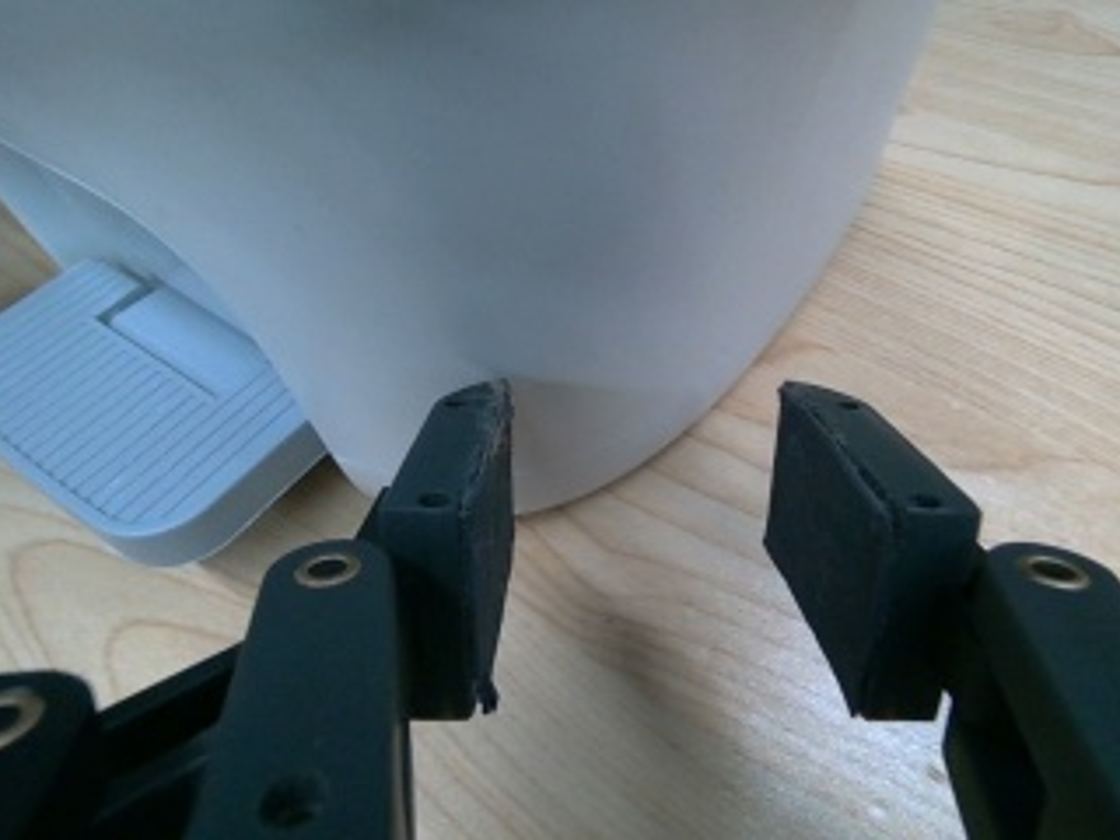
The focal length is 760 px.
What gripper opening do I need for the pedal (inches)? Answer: 1.6 inches.
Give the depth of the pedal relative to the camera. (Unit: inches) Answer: 5.2 inches.
